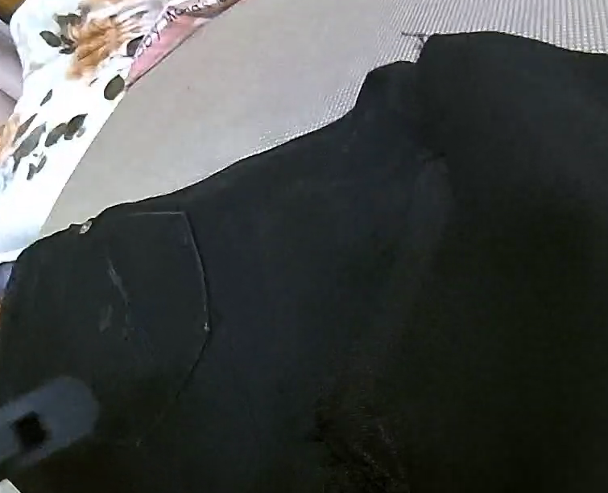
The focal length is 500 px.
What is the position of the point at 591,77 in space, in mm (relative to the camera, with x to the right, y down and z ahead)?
(99, -68, 151)

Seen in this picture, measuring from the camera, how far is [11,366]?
287 millimetres

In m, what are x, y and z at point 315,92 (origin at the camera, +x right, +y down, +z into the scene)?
(0.005, -0.093, 0.288)

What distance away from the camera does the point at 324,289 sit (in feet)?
0.573

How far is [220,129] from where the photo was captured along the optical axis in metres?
0.349

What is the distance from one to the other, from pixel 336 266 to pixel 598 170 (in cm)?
9.5

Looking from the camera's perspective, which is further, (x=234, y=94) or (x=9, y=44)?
(x=9, y=44)

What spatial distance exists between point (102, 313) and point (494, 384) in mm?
209

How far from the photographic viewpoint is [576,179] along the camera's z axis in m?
0.132

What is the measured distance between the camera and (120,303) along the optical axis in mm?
247

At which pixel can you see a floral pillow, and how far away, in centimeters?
[72,59], 80.8 centimeters

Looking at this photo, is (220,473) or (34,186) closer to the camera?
(220,473)

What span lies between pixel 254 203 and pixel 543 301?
138mm

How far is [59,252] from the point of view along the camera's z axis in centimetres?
30.2

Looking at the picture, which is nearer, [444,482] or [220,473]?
[444,482]

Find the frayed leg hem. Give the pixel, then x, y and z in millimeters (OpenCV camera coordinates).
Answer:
[362, 462], at (16, 60, 129)

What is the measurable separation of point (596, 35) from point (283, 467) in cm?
21.7

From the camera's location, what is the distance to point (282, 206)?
213mm

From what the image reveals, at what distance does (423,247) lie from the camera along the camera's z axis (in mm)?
156
